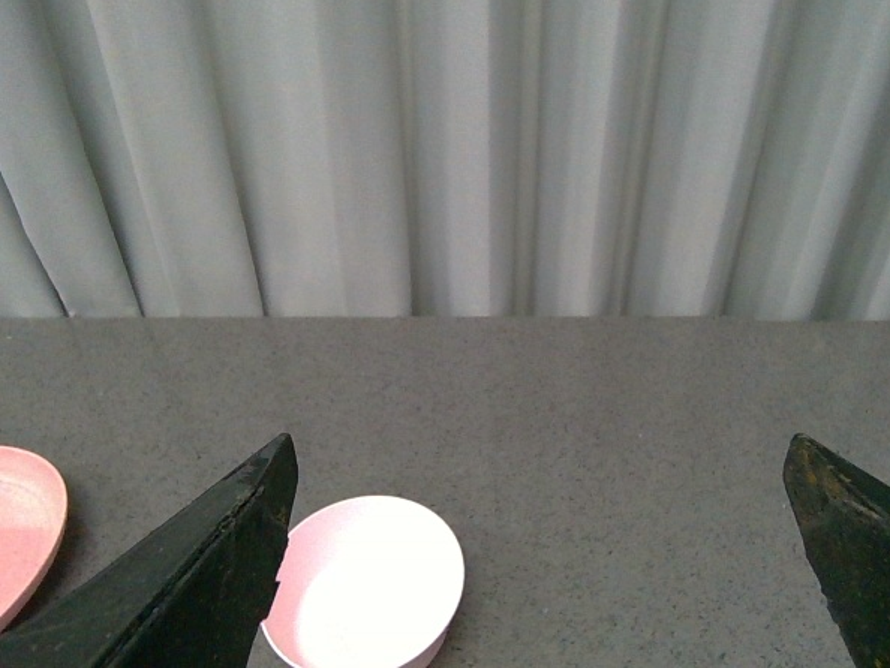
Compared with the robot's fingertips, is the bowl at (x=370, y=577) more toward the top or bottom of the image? Bottom.
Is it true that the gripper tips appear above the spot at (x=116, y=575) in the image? Yes.
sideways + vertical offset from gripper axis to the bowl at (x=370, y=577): 3.3 inches to the left / 11.3 inches down.
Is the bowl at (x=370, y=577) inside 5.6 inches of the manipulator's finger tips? No.
